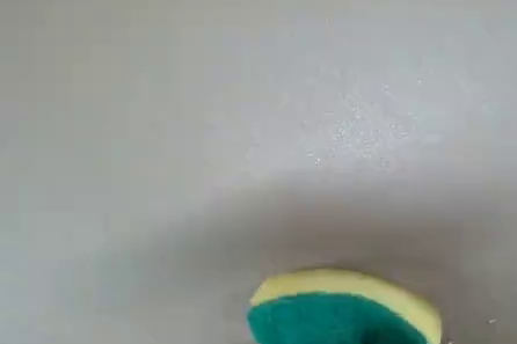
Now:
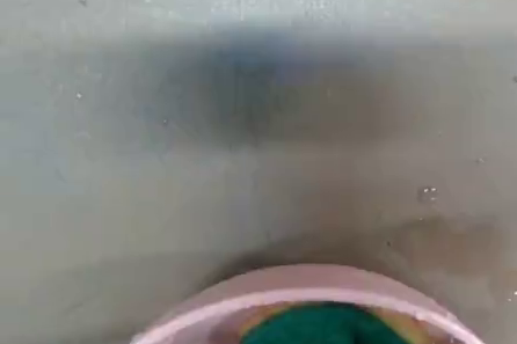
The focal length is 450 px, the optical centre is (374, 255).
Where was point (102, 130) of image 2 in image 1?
out of view
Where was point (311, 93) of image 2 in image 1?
out of view
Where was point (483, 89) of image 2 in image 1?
out of view
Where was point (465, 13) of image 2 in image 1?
out of view
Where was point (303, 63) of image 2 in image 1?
out of view
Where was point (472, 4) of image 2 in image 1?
out of view
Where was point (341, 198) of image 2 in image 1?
out of view
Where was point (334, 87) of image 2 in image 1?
out of view
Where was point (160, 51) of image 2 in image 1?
out of view
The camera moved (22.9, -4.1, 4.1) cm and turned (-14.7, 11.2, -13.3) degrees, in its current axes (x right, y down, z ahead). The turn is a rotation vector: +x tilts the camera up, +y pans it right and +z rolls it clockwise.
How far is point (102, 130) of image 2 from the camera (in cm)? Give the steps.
Match in image 1: out of view, so can't triangulate
Depth by eye ~ 13.6 cm
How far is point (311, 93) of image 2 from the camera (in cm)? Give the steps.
Match in image 1: out of view, so can't triangulate
Depth by eye ~ 14.0 cm
